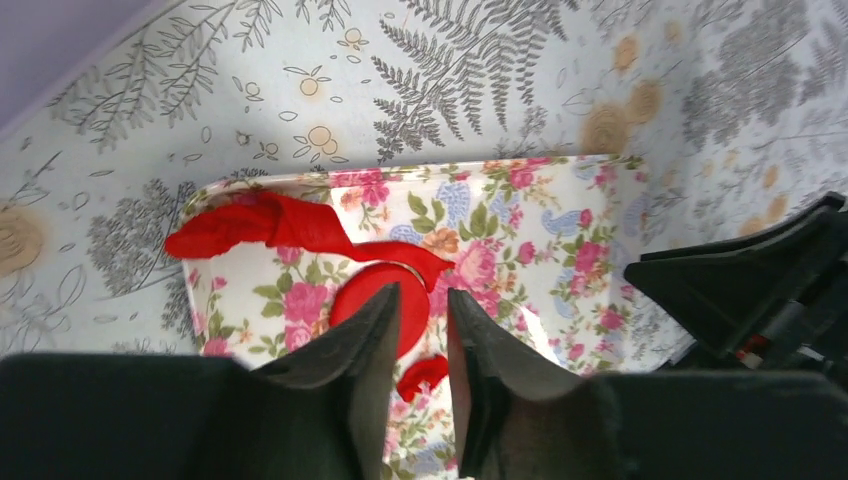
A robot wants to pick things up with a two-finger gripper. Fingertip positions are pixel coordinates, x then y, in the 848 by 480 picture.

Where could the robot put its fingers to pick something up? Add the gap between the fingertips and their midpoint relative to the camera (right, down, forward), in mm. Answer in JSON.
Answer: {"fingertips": [[267, 260], [274, 158]], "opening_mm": 51, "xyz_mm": [-77, -16, 212]}

